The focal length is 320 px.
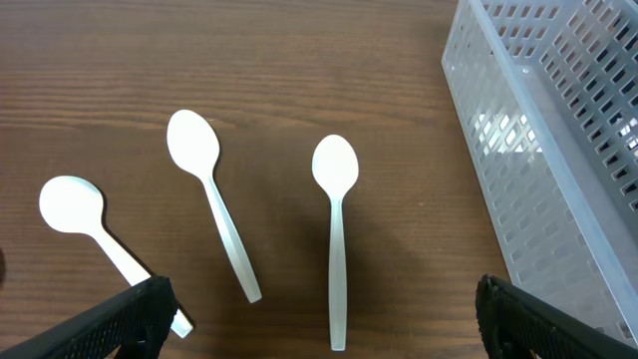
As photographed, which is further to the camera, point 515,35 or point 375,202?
point 515,35

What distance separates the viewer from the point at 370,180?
0.259 metres

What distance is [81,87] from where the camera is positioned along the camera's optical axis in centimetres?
30.7

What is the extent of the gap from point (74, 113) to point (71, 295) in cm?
17.1

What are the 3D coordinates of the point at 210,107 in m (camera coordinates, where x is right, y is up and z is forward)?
(-0.102, 0.068, 0.298)

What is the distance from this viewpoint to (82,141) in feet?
0.889

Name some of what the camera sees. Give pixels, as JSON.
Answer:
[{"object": "clear bin", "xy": [538, 179]}]

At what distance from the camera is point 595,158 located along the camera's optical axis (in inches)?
10.66

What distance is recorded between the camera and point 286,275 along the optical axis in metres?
0.215

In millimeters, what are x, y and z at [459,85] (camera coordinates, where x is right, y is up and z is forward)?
(128, 89, 300)

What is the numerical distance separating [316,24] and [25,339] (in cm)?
37.7

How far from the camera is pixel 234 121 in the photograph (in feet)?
0.951

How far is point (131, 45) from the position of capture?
0.347 meters

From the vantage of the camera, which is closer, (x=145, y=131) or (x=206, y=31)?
(x=145, y=131)

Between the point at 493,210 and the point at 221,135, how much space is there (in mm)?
227

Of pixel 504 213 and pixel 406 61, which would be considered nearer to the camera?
pixel 504 213

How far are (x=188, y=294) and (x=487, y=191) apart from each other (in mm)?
227

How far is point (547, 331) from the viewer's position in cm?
6.6
